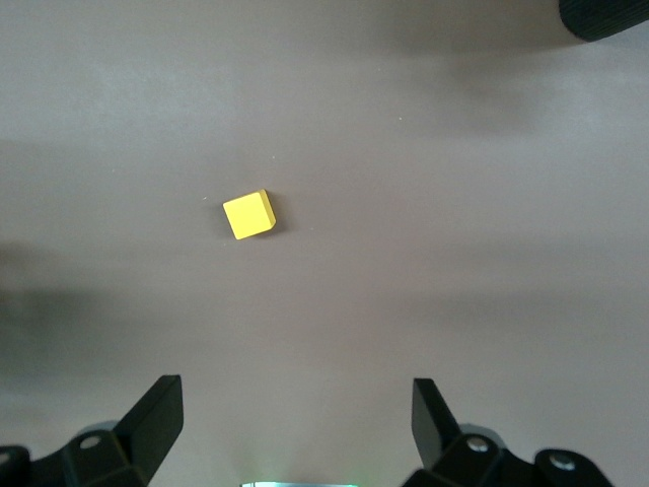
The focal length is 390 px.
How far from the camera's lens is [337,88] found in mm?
504

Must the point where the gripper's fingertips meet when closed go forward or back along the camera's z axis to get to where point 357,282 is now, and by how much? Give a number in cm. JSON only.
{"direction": "forward", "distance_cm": 40.1}

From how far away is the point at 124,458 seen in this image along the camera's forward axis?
109 millimetres

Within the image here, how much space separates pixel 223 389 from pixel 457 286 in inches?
15.38

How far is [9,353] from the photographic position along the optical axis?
1.995 feet

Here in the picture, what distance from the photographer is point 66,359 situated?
0.609 metres

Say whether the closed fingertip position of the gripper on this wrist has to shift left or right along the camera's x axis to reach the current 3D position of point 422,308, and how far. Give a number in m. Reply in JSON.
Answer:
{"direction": "right", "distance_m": 0.150}

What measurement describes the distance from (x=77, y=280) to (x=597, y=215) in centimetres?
74.8

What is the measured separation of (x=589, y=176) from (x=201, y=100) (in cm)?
52.5

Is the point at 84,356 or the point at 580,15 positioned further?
the point at 84,356

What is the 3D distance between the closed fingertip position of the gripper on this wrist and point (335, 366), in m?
0.453

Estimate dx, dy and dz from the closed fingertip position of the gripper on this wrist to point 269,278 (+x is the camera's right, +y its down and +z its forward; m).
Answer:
(-0.073, -0.012, 0.404)

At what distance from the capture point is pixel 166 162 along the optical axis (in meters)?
0.532

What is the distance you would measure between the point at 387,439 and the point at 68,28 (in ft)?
2.425

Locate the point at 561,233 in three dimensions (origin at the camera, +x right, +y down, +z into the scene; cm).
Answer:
(32.4, -1.6, 54.0)

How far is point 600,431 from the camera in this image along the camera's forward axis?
24.03 inches

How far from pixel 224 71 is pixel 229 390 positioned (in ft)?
1.525

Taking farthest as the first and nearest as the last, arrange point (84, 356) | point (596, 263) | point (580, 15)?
point (84, 356) → point (596, 263) → point (580, 15)

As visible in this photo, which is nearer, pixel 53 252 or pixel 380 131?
pixel 380 131

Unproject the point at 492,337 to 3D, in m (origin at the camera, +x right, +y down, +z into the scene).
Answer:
(0.245, 0.137, 0.579)

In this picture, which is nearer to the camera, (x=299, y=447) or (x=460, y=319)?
(x=460, y=319)

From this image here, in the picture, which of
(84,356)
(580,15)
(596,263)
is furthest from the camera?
(84,356)

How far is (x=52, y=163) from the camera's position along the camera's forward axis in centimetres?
53.7

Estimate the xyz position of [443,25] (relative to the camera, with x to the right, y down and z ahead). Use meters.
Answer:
(0.145, -0.272, 0.483)

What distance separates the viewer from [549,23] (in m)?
0.480

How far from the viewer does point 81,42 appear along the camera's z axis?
49.9cm

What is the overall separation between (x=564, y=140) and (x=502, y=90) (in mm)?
106
